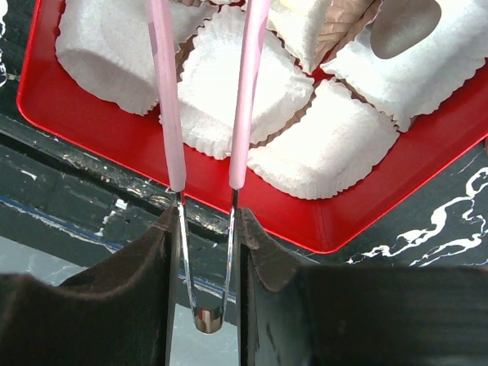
<question>What side-to-side motion aligns the claw with the red box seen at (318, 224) in millimeters?</question>
<answer>71 to the right</answer>
<question>Compute the depth of the red box in camera coordinates. (Unit: millimeters) Digits only.</question>
<answer>241</answer>
